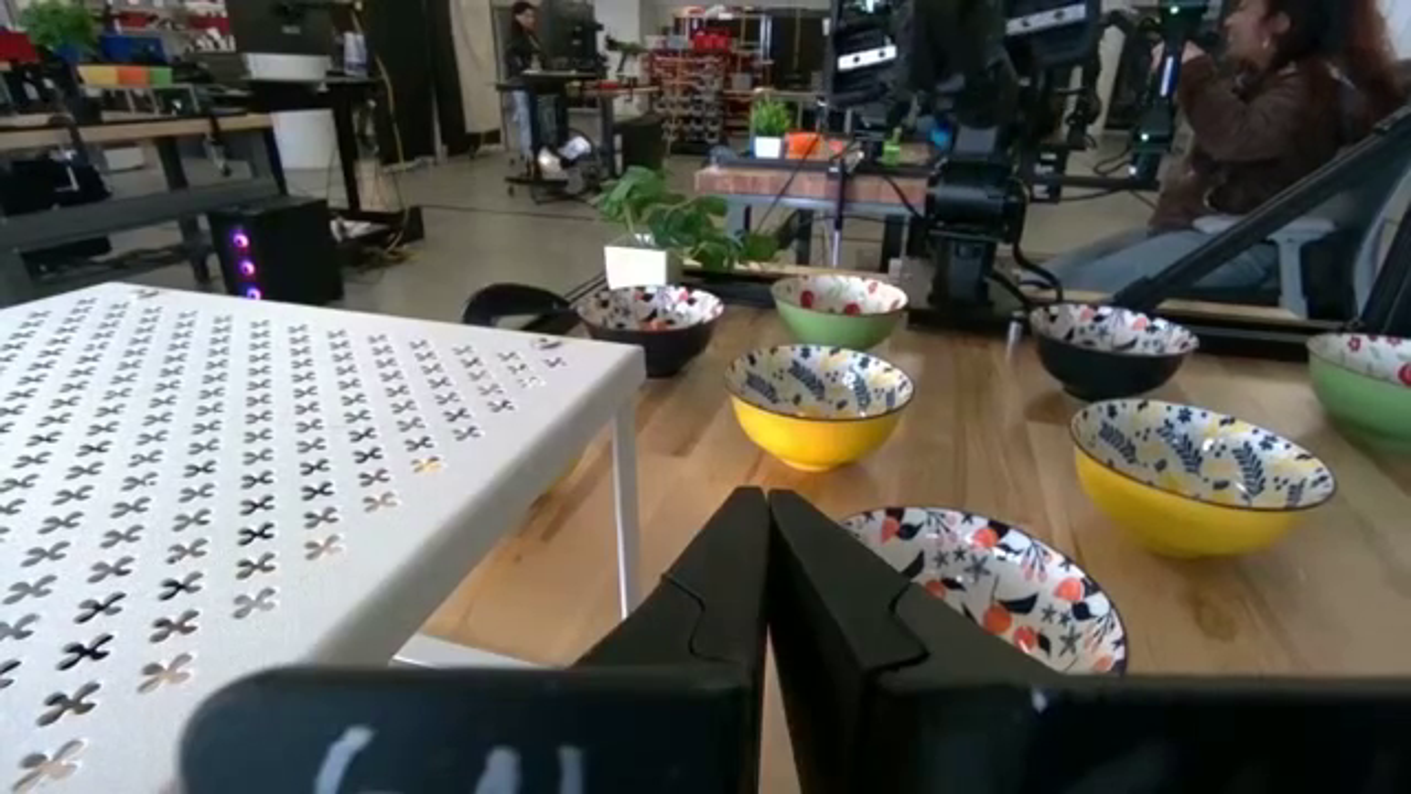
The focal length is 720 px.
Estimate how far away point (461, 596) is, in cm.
34.7
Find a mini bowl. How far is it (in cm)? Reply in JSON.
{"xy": [973, 559], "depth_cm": 31.5}
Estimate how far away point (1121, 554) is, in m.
0.385
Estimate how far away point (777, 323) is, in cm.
72.2
